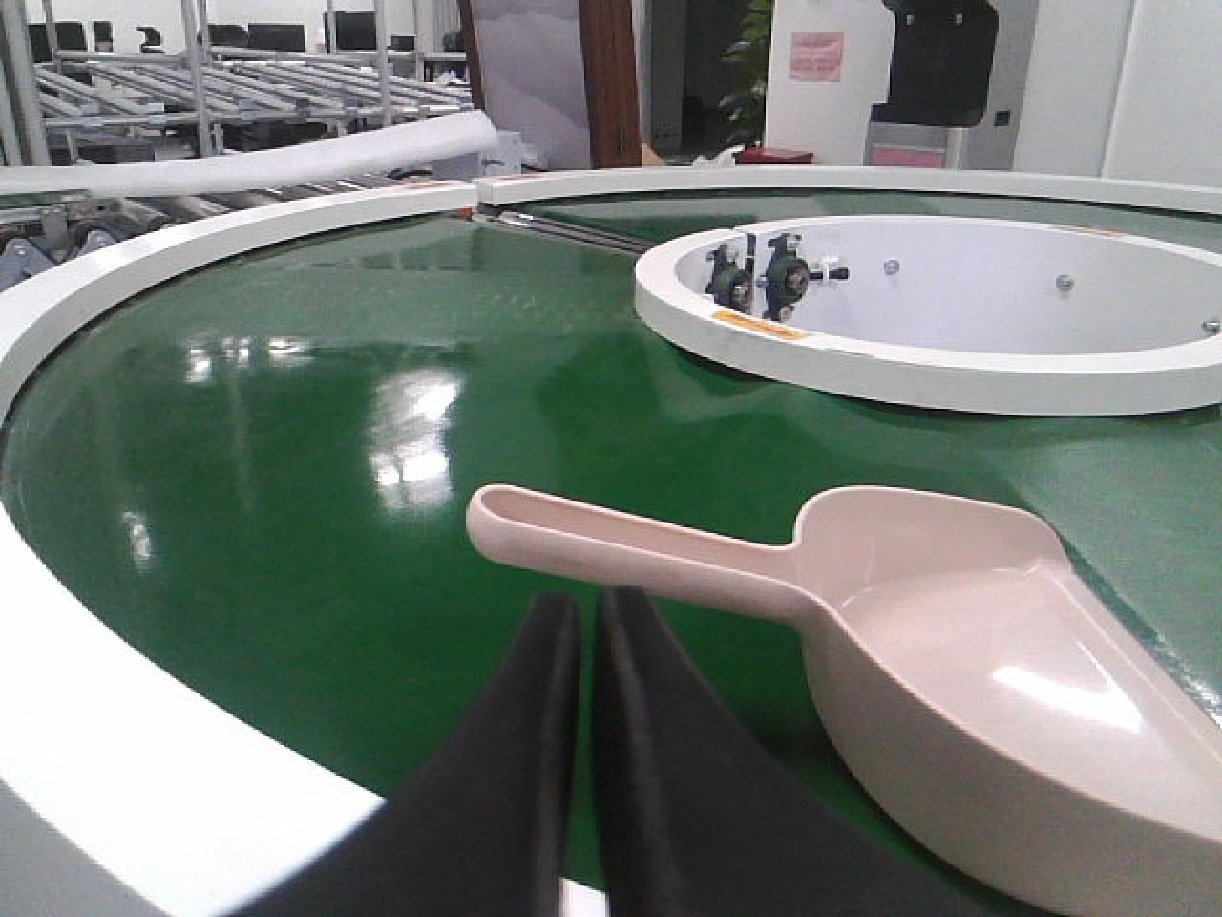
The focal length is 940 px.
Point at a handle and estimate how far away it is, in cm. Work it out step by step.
Position in the image: (520, 526)
Endpoints: (466, 515), (800, 589)
Apparent size = sqrt((800 - 466)^2 + (589 - 515)^2) = 342 px
Actual size ≈ 11.7 cm
Distance from the camera = focal length * actual size / apparent size = 940 * 11.7 / 342 = 32.2 cm
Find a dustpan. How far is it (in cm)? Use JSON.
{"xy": [990, 705], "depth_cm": 37.2}
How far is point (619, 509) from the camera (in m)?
0.531
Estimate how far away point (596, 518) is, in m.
0.337
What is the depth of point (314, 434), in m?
0.622
